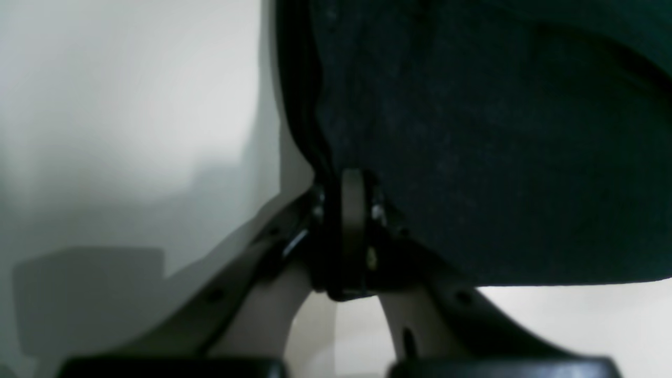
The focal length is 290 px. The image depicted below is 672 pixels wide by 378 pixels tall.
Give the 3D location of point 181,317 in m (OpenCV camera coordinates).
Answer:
(-0.032, 0.025, 0.056)

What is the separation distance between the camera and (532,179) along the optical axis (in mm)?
138

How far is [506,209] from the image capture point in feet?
0.450

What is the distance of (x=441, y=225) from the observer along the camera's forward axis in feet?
0.434

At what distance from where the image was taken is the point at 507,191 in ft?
0.448

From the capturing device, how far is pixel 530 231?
0.457 ft

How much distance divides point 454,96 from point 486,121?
20 millimetres

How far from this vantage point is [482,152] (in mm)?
134

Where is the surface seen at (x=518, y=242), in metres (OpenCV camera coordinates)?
(0.087, 0.025, 0.139)

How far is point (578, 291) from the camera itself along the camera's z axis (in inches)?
6.54

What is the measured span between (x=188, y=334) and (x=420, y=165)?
0.107 metres

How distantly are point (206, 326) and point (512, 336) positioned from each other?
58mm

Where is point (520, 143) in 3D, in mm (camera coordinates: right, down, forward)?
(86, -23, 136)

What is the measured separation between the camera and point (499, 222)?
0.137 meters

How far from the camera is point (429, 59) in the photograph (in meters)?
0.128
